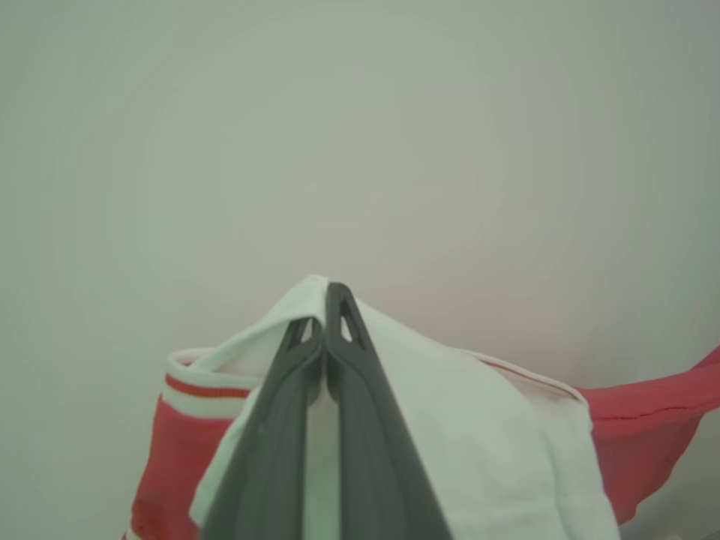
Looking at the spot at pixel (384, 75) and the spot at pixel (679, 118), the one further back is the spot at pixel (679, 118).
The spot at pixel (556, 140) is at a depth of 356 mm.
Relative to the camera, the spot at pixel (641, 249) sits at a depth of 443 mm.
